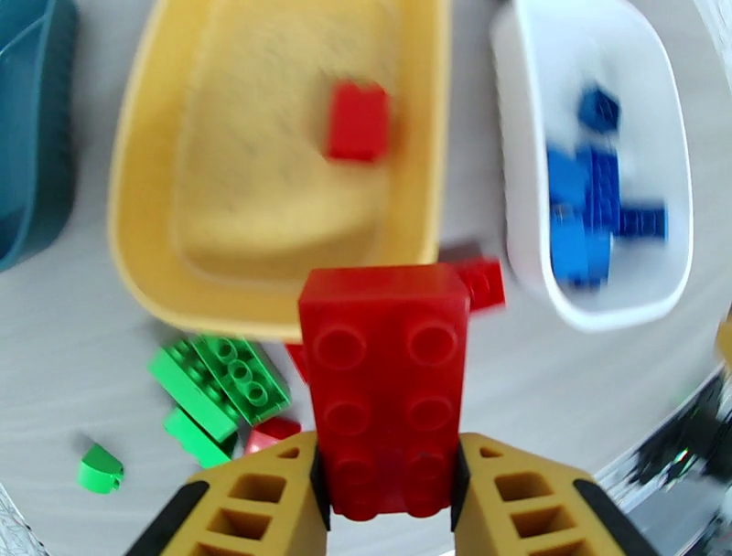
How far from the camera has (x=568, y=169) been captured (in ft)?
0.750

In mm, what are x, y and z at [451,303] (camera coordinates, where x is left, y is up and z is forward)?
(-13, -6, 66)

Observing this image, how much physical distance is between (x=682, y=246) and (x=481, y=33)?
0.750 ft

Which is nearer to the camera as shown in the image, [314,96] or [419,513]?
[419,513]

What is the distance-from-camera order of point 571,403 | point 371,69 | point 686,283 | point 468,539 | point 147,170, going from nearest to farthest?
point 468,539, point 147,170, point 371,69, point 571,403, point 686,283

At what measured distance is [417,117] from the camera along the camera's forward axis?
19.8 cm

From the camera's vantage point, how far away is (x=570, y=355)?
28.0 centimetres

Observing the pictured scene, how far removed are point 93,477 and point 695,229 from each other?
0.617m

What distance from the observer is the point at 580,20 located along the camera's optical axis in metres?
0.227

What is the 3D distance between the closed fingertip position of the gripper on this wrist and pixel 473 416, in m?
0.198

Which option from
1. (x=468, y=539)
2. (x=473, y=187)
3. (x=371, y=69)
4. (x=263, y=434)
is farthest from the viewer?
(x=473, y=187)

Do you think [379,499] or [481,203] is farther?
[481,203]

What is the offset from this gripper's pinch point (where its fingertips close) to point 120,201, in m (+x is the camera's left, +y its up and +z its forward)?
(0.127, 0.081, 0.061)

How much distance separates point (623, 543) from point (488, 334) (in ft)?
0.751

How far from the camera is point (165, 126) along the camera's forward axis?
0.192 m

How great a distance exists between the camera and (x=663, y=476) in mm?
340

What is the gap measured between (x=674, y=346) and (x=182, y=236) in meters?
0.466

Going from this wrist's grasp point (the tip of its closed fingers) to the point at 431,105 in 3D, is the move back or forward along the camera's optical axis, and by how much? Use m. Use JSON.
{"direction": "forward", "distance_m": 0.090}

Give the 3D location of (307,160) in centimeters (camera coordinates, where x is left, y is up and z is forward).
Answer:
(4.3, 6.6, 22.7)

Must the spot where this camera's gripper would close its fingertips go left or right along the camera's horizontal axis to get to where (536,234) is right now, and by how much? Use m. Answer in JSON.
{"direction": "right", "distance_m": 0.085}

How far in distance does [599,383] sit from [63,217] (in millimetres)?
449

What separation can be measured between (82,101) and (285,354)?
240 millimetres

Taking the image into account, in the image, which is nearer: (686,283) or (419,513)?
(419,513)

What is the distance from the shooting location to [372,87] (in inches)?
7.85

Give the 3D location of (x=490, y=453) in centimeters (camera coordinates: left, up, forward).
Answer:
(-2.5, -4.1, 7.7)

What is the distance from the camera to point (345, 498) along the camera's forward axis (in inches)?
3.05

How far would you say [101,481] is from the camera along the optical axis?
0.629ft
